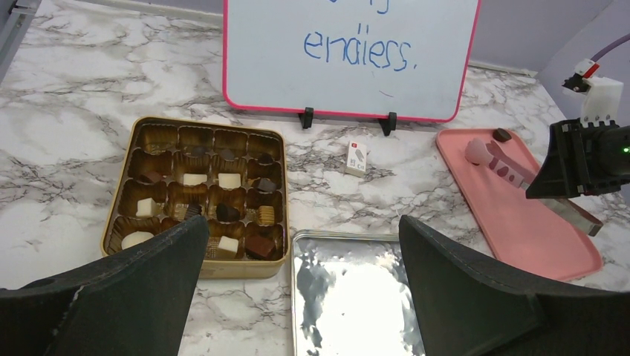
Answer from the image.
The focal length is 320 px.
Is the gripper more to the left than the small white box at (x=357, y=148) is? Answer yes or no.

yes

Moving forward 21 cm along where it's aimed, does the hand stay short of the small white box at (x=357, y=148)? Answer yes or no.

yes

